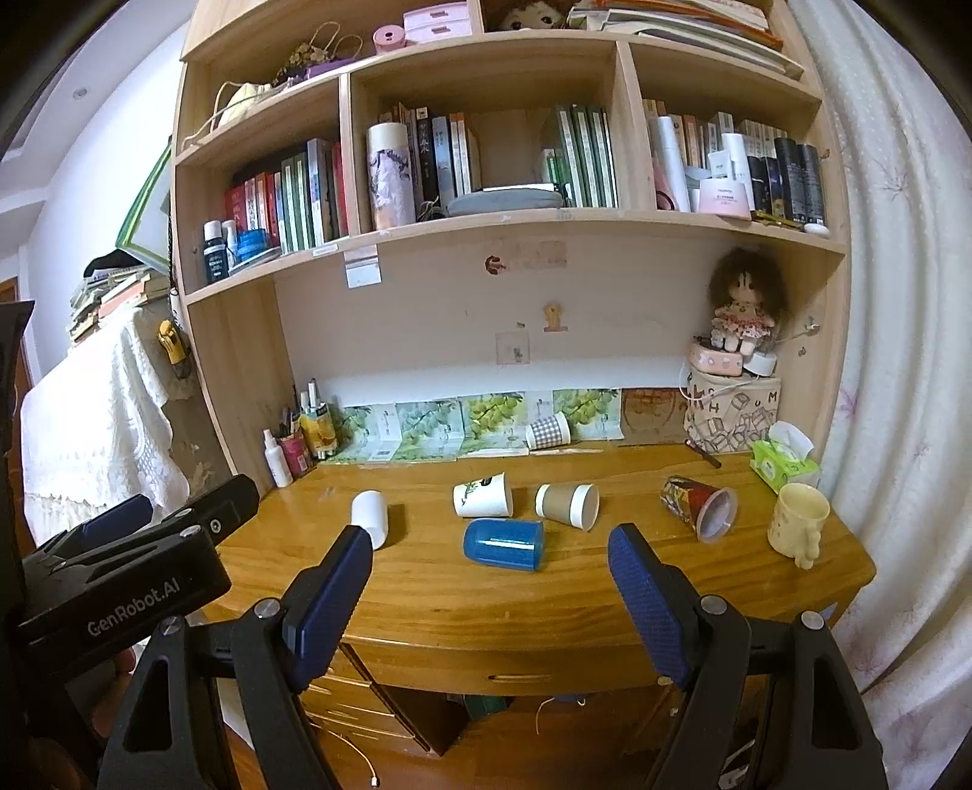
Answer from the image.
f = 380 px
Query: If this photo were rotated 90 degrees counterclockwise, would the brown paper cup near 567,505 be below or above the cream mug?
Result: below
Query: Would the cream mug need a longer hook than the leaf-print paper cup near 482,494 to pull it in to the camera?
Result: no
Query: If an object at the centre and the cream mug were listed from left to right, would the cream mug be listed after or before the centre object?
Result: after
Query: With depth measured from the camera, does `depth(the leaf-print paper cup near 482,494) < depth(the cream mug)` hold?
Result: no
